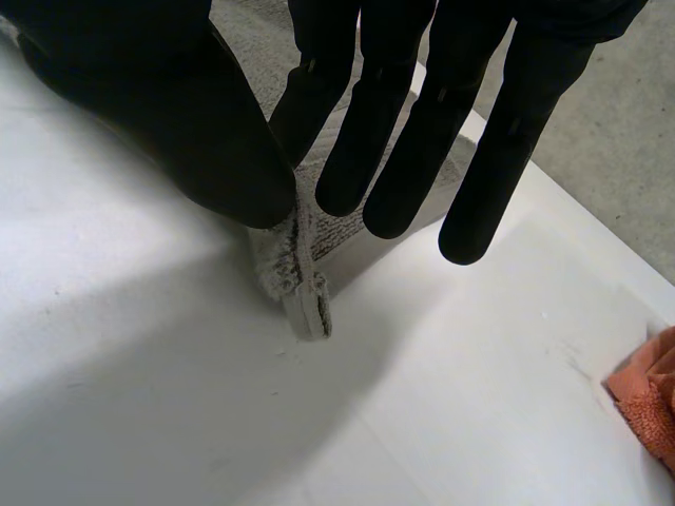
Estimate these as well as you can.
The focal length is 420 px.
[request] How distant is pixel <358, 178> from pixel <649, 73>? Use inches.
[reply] Close to 21.5 inches.
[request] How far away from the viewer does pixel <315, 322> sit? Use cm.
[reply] Close to 15.3 centimeters.
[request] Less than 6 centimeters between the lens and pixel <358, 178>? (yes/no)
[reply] No.
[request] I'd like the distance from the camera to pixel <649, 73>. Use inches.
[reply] About 19.4 inches.
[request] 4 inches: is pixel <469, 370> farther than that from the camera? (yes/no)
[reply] Yes.
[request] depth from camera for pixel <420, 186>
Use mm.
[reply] 131 millimeters or so.
